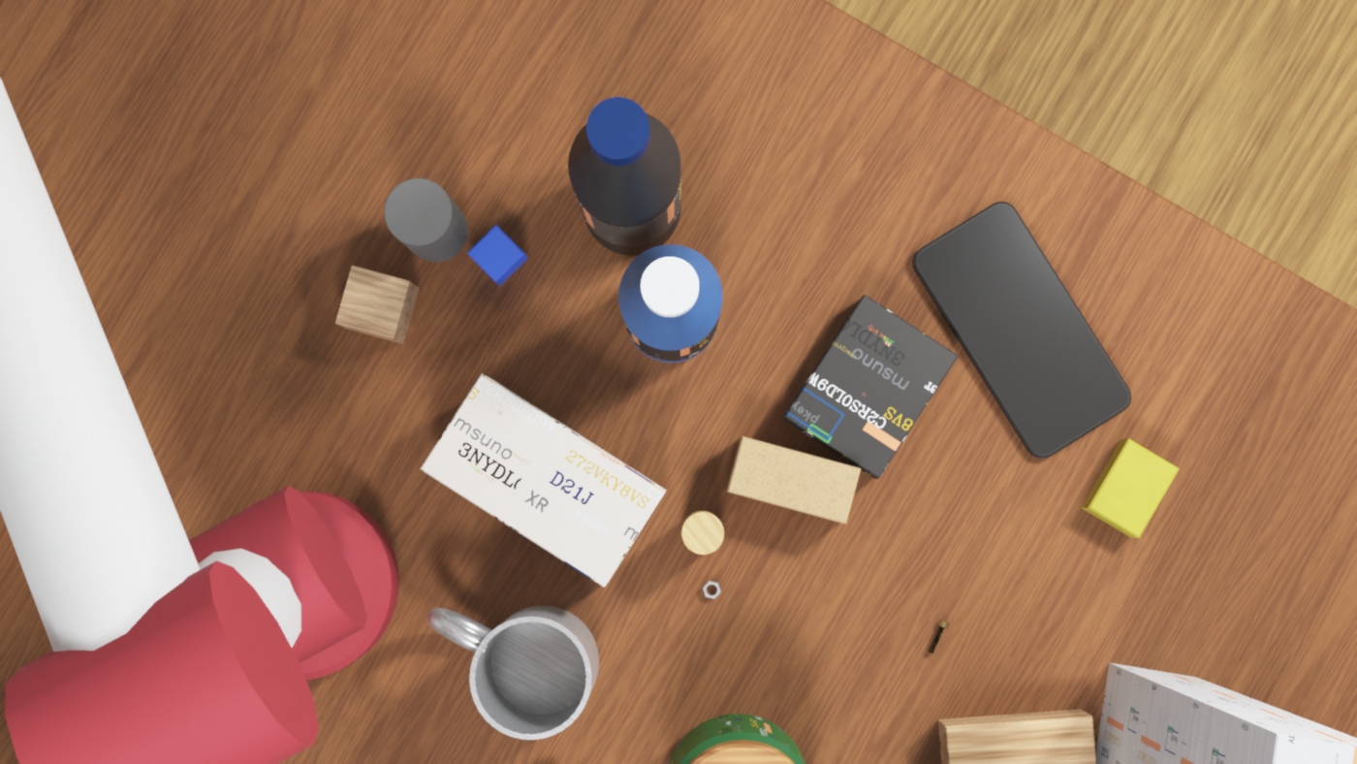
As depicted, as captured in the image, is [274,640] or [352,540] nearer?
[274,640]

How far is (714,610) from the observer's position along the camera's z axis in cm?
102.1

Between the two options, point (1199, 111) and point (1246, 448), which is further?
point (1199, 111)

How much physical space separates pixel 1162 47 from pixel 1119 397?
98.2 cm

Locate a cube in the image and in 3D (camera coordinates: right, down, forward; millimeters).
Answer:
(377,304), at (-177, -45, 997)

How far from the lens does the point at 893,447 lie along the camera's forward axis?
0.999 meters

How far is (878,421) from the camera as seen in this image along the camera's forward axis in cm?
100.0

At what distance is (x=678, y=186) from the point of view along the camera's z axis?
2.988 feet

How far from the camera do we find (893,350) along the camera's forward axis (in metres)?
1.003

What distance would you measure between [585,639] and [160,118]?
413 mm

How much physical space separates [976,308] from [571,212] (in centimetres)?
25.3

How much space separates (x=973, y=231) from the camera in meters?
1.026

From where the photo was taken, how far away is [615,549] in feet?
3.108

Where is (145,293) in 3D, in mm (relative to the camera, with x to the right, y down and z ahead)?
(-325, -54, 1033)

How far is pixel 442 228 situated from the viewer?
961 mm

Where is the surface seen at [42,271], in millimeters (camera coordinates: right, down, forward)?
(-268, -46, 713)

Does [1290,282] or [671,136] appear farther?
[1290,282]

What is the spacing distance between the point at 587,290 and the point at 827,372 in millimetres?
155

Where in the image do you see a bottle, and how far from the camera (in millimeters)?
[626,177], 851 millimeters
